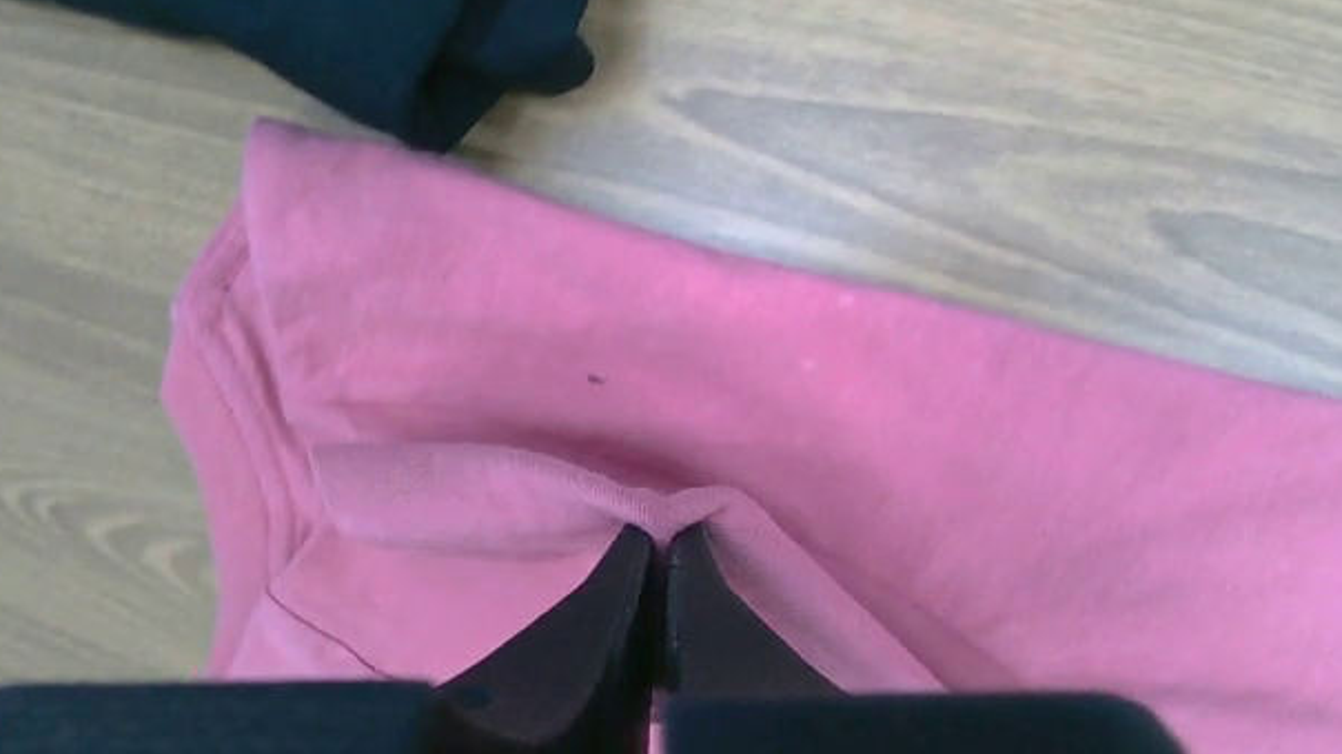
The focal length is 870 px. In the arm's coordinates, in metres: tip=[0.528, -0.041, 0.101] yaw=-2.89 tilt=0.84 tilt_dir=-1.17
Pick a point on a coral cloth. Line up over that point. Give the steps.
Coral cloth: at (440, 373)
Spot straight below the gripper: (724, 485)
Gap right in the picture ~ -0.075 m
Gap up in the picture ~ 0.030 m
Picture right, in the arm's axes = (cos(yaw), sin(yaw)) = (cos(-2.89), sin(-2.89)) = (-0.969, -0.249)
Picture up, in the arm's axes = (-sin(yaw), cos(yaw)) = (0.249, -0.969)
Move = gap right * picture right + gap up * picture up = -0.075 * (-0.969, -0.249) + 0.030 * (0.249, -0.969) = (0.080, -0.010) m
New position = tip + move = (0.528, -0.041) + (0.080, -0.010) = (0.608, -0.051) m
Distance to move = sqrt(0.080**2 + (-0.010)**2) = 0.081 m
Already lined up (within 0.02 m)? 0.081 >= 0.02, so no
